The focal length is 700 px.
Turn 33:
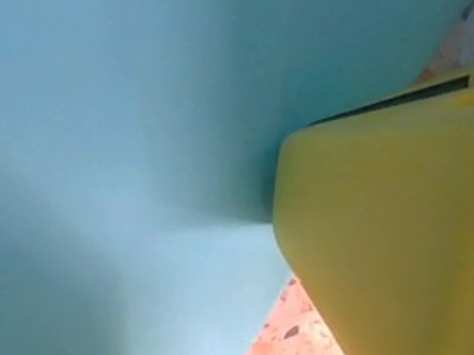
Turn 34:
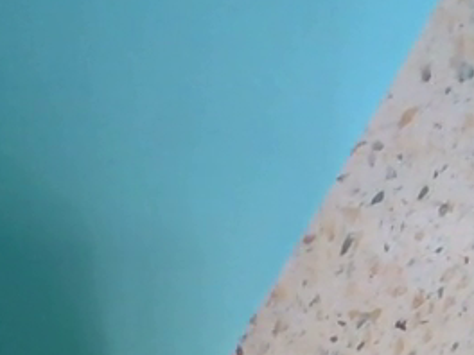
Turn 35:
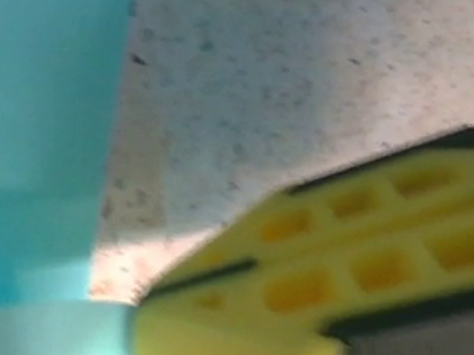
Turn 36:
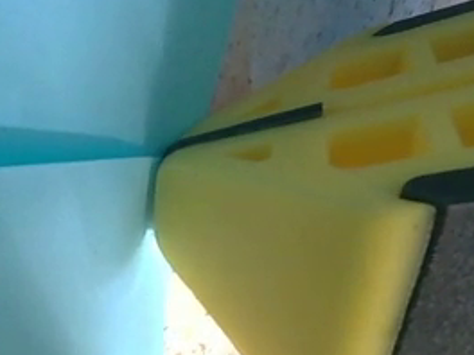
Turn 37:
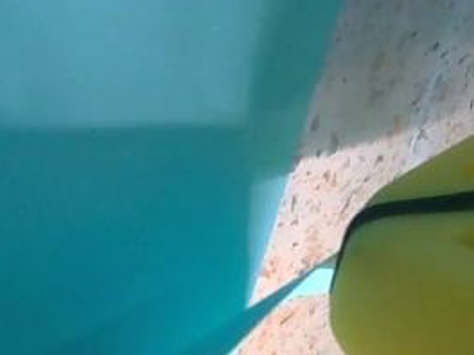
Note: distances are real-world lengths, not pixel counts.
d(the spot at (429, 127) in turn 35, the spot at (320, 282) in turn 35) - 166 mm
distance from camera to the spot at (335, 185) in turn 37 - 115 mm
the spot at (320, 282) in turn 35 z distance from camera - 107 mm
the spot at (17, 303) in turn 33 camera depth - 78 mm
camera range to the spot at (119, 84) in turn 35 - 138 mm
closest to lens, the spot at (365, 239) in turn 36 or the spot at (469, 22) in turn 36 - The spot at (365, 239) in turn 36
